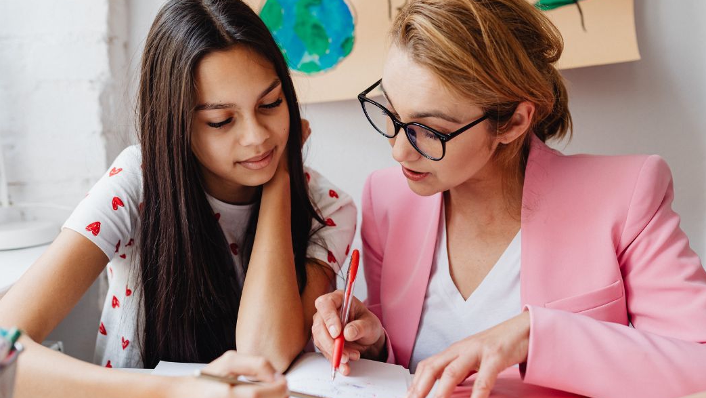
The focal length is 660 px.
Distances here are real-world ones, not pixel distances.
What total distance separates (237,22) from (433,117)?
0.38 meters

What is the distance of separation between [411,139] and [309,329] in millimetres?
378

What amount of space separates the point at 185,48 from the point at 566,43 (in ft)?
2.96

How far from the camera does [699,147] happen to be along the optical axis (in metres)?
1.60

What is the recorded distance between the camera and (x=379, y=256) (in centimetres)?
132

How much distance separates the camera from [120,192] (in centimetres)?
116

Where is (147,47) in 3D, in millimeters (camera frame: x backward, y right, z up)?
(-1157, -365, 269)

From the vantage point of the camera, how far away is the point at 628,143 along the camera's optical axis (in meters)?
1.61

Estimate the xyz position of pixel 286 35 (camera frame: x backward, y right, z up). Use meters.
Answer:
(-1.60, -0.16, 0.40)

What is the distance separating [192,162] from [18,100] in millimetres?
644

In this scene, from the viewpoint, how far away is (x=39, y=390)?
33.4 inches

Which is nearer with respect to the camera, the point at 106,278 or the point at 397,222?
the point at 397,222

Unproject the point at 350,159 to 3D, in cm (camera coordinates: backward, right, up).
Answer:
(-167, -1, 10)

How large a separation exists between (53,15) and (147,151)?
59cm

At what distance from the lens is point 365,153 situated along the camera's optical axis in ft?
5.47

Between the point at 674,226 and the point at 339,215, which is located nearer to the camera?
the point at 674,226

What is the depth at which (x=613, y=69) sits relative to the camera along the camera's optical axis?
5.18ft

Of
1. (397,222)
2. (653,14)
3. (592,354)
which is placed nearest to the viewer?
(592,354)

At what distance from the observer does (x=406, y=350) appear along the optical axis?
1.17 metres

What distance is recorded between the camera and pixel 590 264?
1066 mm

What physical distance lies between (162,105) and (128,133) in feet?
1.87

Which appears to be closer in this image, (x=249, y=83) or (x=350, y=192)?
(x=249, y=83)

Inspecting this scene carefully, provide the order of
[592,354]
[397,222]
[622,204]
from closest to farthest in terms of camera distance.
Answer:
1. [592,354]
2. [622,204]
3. [397,222]
